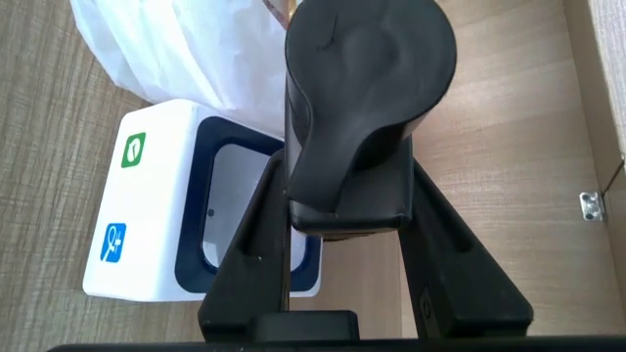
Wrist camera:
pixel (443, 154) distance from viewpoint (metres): 0.464
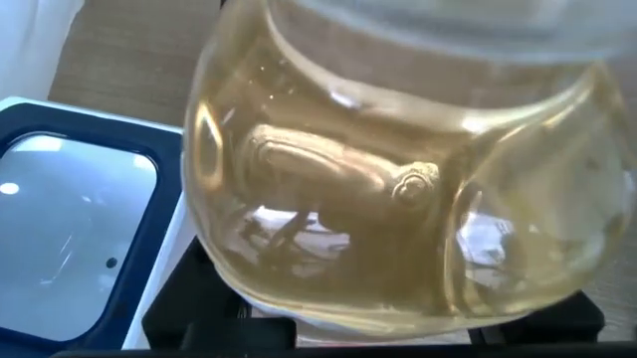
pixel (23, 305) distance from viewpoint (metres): 0.100
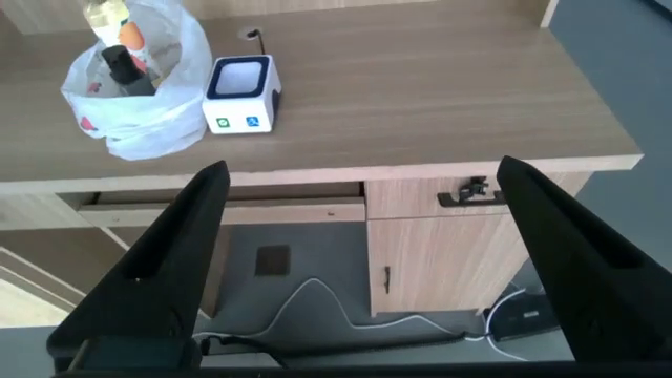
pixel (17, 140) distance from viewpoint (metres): 0.556
